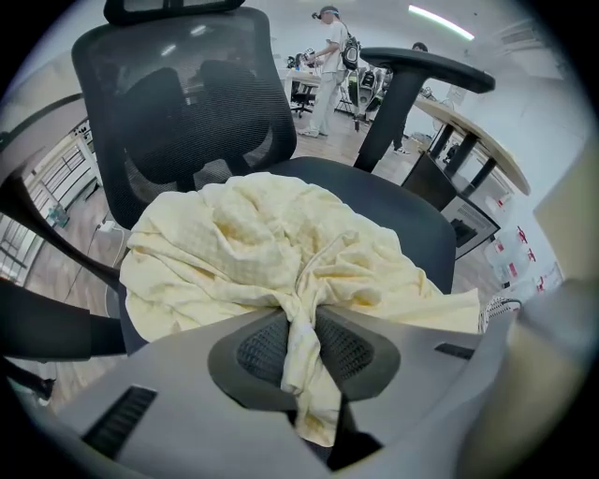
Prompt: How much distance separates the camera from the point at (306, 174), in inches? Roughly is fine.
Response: Close to 12 inches.

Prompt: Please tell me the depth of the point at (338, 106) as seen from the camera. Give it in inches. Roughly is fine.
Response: Approximately 154 inches.

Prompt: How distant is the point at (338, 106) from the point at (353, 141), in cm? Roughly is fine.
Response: 357 centimetres or so.

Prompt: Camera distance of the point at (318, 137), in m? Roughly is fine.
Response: 2.04 metres from the camera.

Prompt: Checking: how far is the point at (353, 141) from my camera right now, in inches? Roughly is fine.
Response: I'd estimate 82 inches.

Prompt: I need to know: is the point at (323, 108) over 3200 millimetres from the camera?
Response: no

